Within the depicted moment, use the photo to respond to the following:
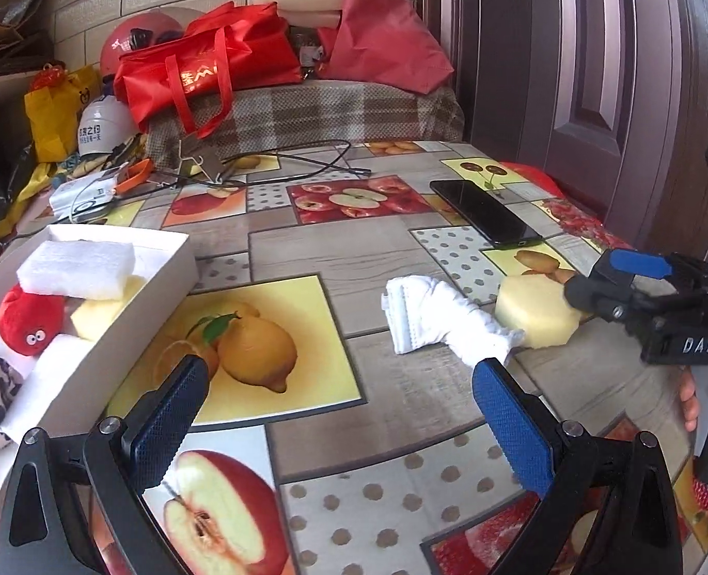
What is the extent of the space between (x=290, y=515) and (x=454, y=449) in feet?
0.28

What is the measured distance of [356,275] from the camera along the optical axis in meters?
0.25

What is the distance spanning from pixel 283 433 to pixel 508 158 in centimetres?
87.0

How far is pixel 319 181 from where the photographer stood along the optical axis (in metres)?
0.42

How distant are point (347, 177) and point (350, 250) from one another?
7.61 inches

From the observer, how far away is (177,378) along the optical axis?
88 mm

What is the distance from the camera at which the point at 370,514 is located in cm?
11.7

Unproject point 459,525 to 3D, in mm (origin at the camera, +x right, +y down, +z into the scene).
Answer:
(49, 110, 110)

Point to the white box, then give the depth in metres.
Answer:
(159, 291), 0.188 metres

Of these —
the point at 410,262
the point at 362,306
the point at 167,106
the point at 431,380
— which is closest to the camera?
the point at 431,380

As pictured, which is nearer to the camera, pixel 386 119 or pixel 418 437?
pixel 418 437

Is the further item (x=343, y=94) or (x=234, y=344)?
(x=343, y=94)

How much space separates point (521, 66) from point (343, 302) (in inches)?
31.97

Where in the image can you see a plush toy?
(31, 320)

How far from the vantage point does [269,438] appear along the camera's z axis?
145 millimetres

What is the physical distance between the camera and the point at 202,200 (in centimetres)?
36.9

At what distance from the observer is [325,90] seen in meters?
0.57

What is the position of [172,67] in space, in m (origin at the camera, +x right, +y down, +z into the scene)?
(-0.361, -0.439, 0.446)

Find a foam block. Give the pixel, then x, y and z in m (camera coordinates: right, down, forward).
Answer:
[76, 268], at (-0.182, -0.010, 0.150)

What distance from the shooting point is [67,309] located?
156 millimetres
